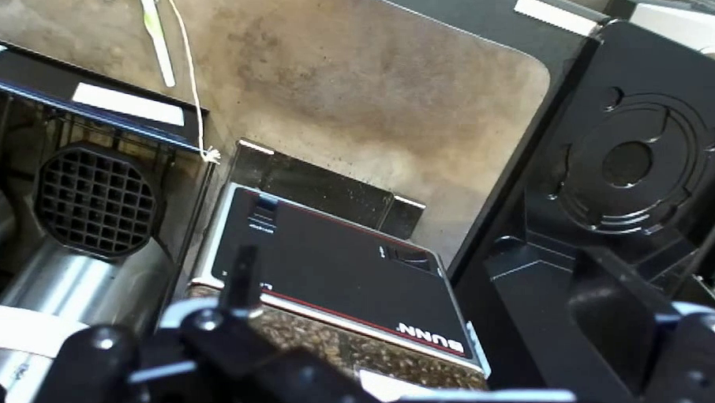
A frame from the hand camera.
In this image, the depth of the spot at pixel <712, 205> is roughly 66 cm.
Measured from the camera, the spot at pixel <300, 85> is 57 cm away.
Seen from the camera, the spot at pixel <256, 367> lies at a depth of 9 cm.
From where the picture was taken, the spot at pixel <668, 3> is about 139 cm away.
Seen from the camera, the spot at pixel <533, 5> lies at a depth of 56 cm.
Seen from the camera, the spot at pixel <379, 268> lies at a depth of 45 cm.
